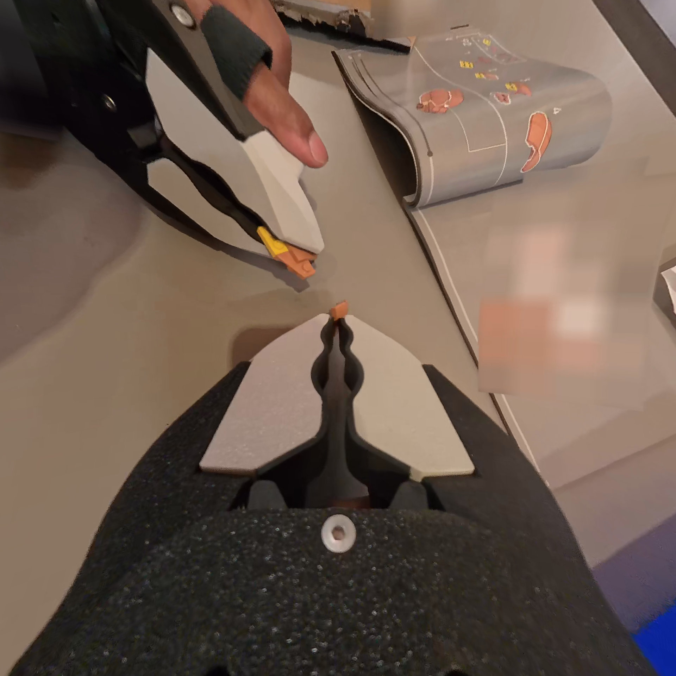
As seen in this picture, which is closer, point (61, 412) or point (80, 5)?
point (80, 5)

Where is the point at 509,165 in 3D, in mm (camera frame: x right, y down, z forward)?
(105, -106, 174)

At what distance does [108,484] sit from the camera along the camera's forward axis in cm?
14.5

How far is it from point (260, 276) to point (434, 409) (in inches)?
5.42

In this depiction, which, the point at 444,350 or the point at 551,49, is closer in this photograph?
the point at 444,350

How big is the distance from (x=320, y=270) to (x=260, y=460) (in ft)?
0.45

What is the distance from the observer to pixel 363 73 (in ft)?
0.71

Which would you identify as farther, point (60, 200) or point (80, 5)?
point (60, 200)

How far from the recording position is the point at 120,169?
149mm

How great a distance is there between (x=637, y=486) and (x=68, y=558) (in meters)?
0.30

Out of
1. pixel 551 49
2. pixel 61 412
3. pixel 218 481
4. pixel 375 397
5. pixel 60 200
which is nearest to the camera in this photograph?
pixel 218 481

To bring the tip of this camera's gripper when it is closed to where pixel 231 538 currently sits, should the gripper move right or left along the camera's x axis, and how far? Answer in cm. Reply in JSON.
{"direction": "left", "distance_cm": 1.8}

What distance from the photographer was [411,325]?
0.578ft

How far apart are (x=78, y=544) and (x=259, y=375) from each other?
0.14m

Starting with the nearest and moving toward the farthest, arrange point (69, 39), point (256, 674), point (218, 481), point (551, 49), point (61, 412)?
point (256, 674) → point (218, 481) → point (69, 39) → point (61, 412) → point (551, 49)

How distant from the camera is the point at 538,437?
16.2 cm

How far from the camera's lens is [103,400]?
0.508ft

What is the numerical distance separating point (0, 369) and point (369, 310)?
0.684ft

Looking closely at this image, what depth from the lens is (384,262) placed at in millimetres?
186

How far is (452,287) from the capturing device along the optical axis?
17.8 cm

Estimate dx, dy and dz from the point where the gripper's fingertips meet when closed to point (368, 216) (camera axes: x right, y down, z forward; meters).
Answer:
(0.021, -0.074, 0.050)

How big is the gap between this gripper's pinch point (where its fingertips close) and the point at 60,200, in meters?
0.20

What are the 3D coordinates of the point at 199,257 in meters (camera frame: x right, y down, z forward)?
(-0.088, -0.051, 0.179)

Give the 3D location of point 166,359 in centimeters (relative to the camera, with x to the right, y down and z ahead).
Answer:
(-9.8, 1.2, 16.2)

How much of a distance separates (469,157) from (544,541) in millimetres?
188

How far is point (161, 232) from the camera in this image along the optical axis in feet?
0.59

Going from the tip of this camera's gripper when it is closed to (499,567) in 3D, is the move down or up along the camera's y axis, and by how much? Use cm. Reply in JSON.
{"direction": "down", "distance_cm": 4.7}
